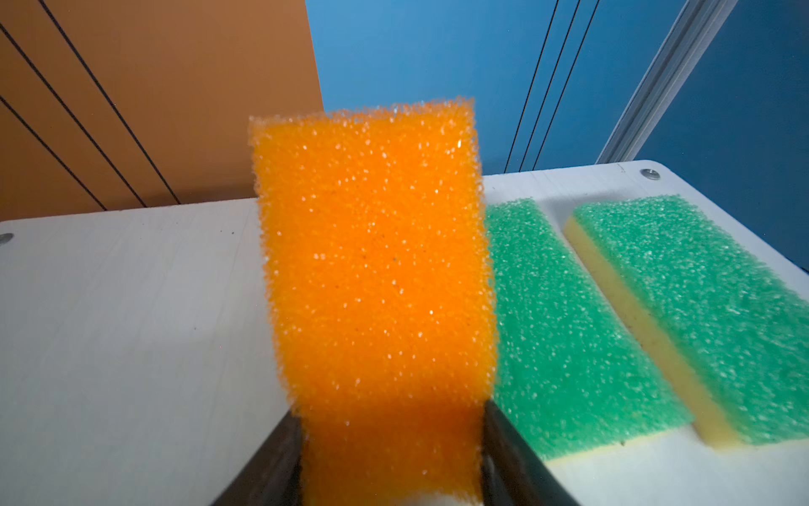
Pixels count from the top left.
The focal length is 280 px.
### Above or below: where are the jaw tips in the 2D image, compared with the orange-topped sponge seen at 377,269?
Below

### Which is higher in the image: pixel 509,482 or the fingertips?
The fingertips

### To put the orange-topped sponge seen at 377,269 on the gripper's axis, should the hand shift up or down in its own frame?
Up

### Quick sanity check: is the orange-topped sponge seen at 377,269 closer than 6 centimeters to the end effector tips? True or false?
True

